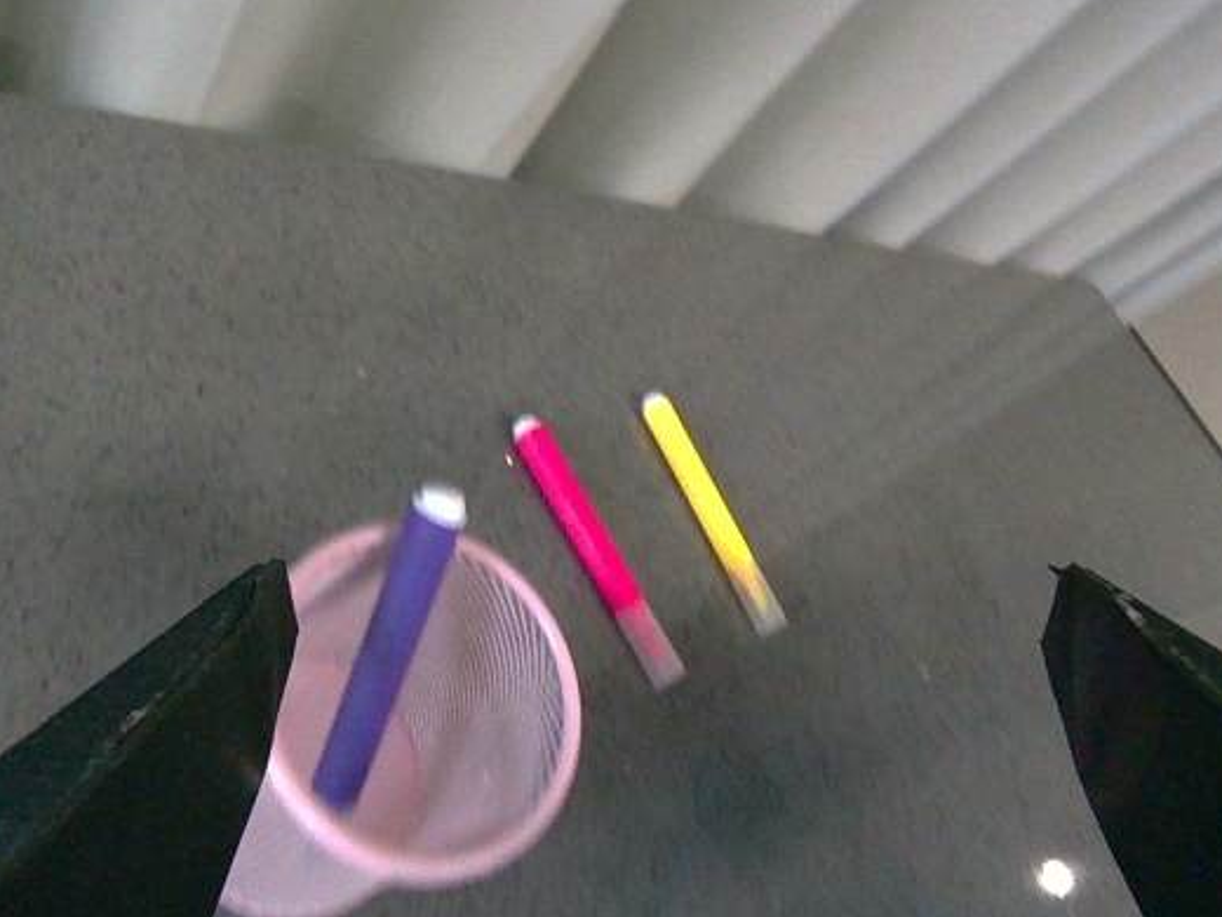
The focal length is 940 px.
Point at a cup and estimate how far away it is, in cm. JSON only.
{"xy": [414, 770], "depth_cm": 31.5}
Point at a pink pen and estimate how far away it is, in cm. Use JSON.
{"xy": [591, 541], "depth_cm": 41.9}
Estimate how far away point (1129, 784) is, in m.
0.087
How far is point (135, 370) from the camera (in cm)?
35.4
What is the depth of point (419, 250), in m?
0.484
